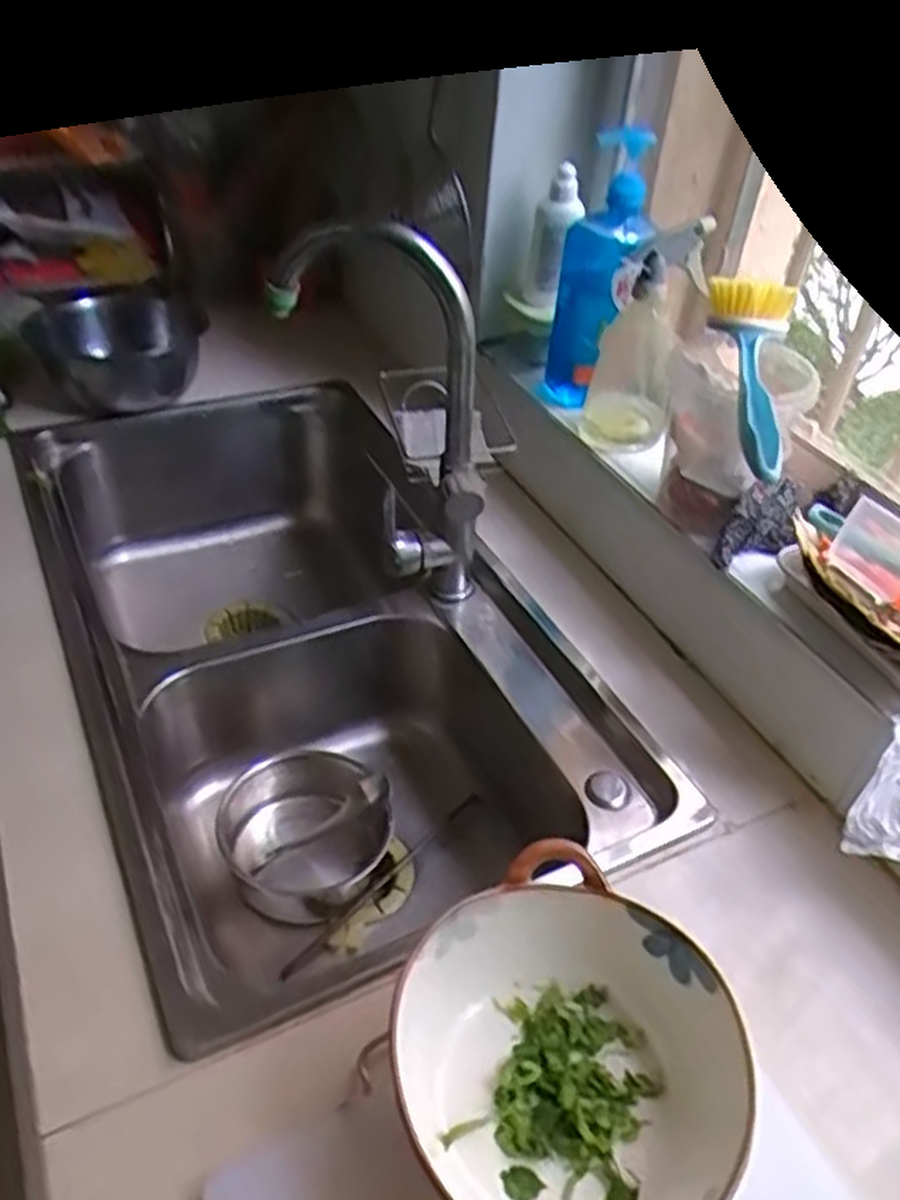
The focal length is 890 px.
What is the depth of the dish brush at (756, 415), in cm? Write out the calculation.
Edges: (772, 281), (756, 480)
Actual span parallel to the image plane ~ 14.9 cm
Span in the image = sqrt((772 - 756)**2 + (480 - 281)**2) = 200 px
Depth = focal length * actual span / span in the image = 890 * 14.9 / 200 = 66.3 cm
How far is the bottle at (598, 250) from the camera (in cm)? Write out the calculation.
Edges: (644, 126), (555, 405)
Actual span parallel to the image plane ~ 30.3 cm
Span in the image = sqrt((644 - 555)**2 + (405 - 126)**2) = 293 px
Depth = focal length * actual span / span in the image = 890 * 30.3 / 293 = 92.0 cm
